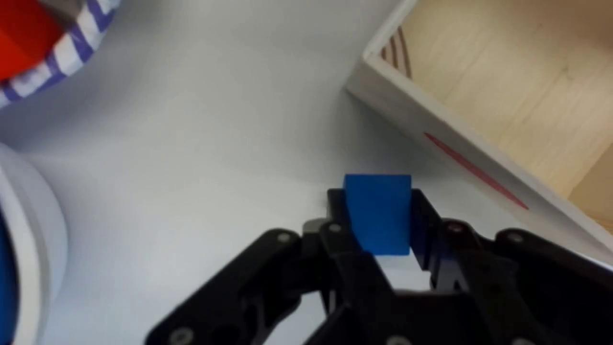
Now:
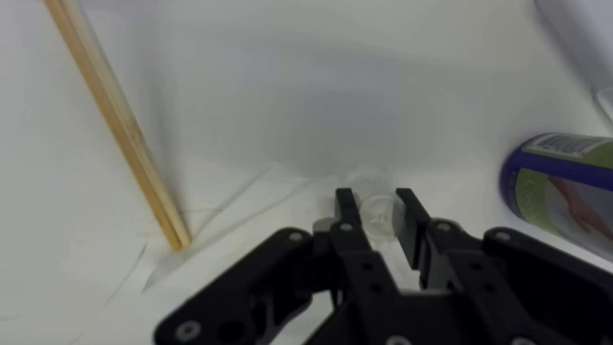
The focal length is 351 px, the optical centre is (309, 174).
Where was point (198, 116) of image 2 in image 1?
out of view
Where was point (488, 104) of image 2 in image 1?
out of view
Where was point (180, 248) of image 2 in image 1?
out of view
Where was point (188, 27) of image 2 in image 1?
out of view
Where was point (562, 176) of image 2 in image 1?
out of view
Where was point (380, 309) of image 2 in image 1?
on the gripper
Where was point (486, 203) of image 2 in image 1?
out of view
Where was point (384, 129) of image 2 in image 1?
out of view
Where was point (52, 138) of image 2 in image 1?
out of view
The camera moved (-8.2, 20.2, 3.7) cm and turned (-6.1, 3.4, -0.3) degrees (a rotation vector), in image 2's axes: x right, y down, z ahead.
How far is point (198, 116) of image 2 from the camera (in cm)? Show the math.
Match in image 1: out of view, so can't triangulate
Estimated depth ≈ 17.4 cm
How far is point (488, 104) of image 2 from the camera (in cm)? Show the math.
Match in image 1: out of view, so can't triangulate
Estimated depth ≈ 18.3 cm
